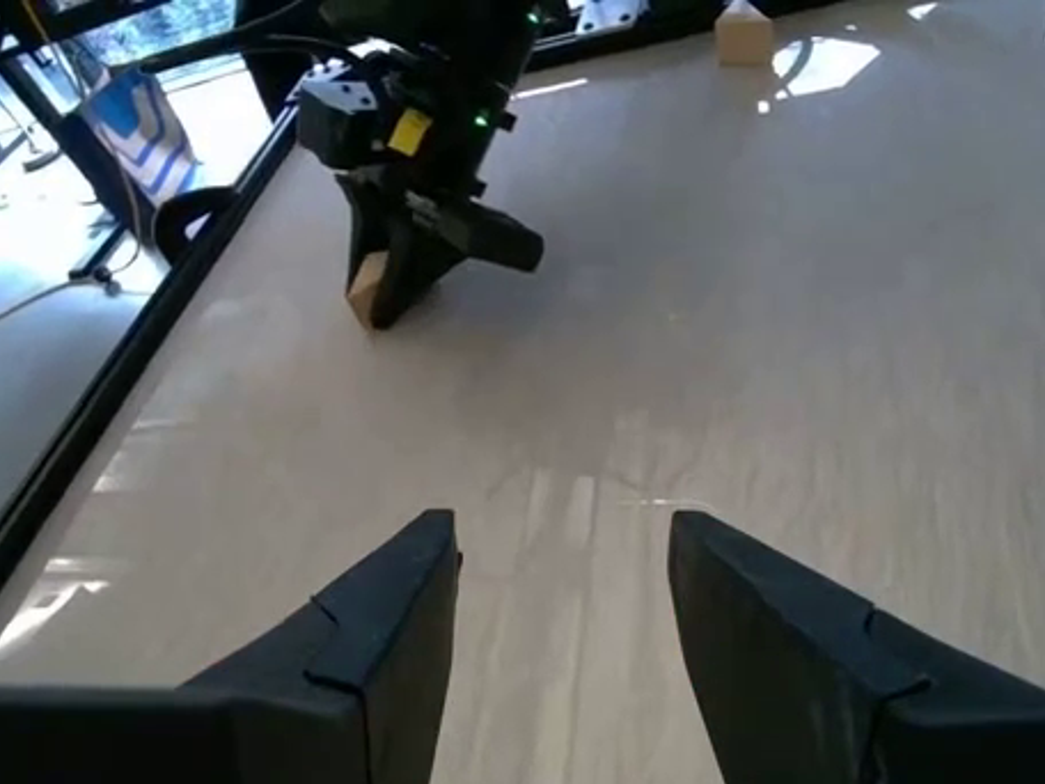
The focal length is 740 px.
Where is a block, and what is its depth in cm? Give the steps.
Location: (750, 44)
Opposite edges: (716, 33), (773, 33)
Apparent span = 773 - 716 = 57 px
Physical span ≈ 3.9 cm
Distance = focal length × physical span / apparent span = 740 × 3.9 / 57 = 50.6 cm
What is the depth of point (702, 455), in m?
0.34
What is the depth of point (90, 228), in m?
3.18
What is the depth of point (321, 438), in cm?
42.5
